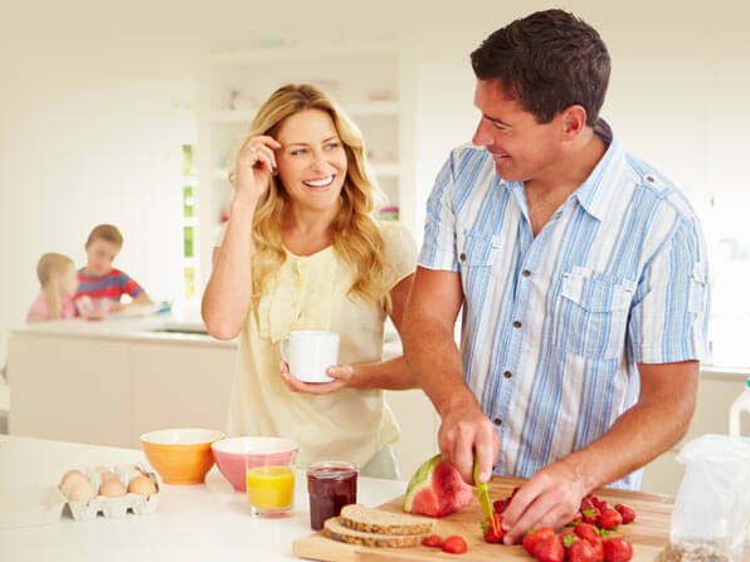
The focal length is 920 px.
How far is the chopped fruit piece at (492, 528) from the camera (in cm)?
124.6
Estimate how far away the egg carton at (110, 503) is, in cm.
146.2
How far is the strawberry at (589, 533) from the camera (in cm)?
117.8
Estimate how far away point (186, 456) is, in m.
1.639
